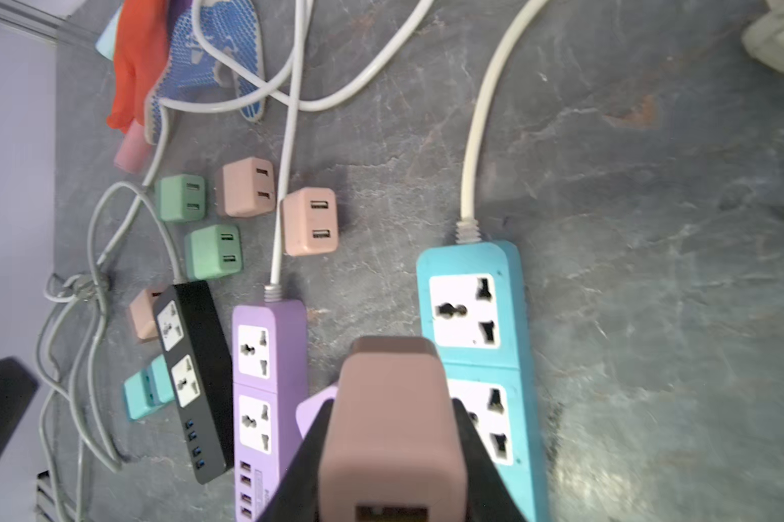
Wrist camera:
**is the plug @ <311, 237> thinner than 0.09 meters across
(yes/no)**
Yes

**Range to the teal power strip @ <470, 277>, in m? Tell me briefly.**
The teal power strip @ <470, 277> is at a depth of 0.171 meters.

